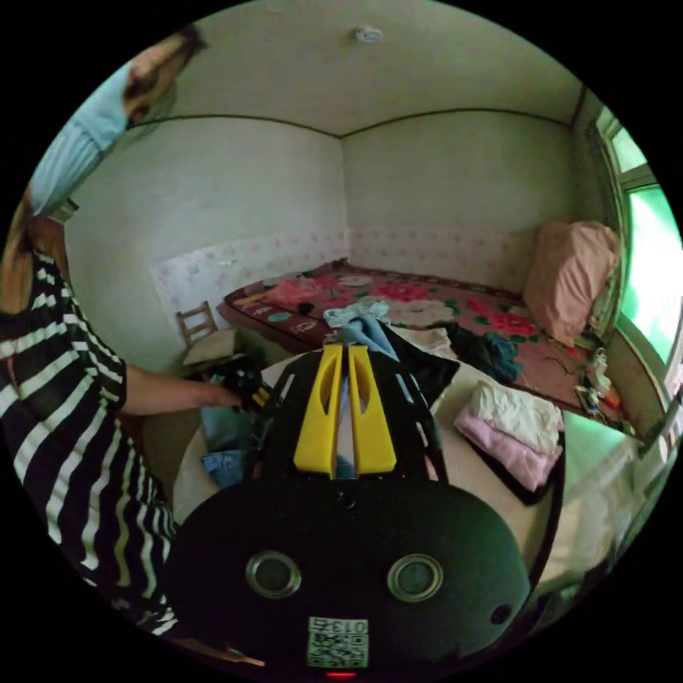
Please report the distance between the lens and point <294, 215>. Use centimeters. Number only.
208.4
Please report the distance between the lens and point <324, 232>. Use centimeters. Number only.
247.0
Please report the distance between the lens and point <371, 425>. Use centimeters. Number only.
7.2
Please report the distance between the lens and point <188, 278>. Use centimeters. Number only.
147.4
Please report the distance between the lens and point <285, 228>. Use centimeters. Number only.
206.3
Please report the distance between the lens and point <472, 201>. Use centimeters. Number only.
159.5
